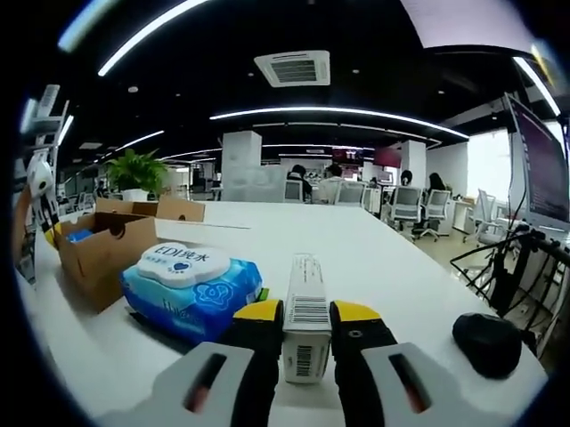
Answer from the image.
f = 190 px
[INFO] sensor-to-white office table @ <400, 257> distance: 13.3 inches
[INFO] sensor-to-small white carton @ <306, 311> distance: 3.9 inches
[INFO] sensor-to-spot at <389, 207> distance: 110.3 inches
[INFO] sensor-to-spot at <423, 97> distance: 94.6 inches
[INFO] sensor-to-spot at <325, 198> distance: 104.1 inches
[INFO] sensor-to-spot at <160, 167> distance: 29.0 inches
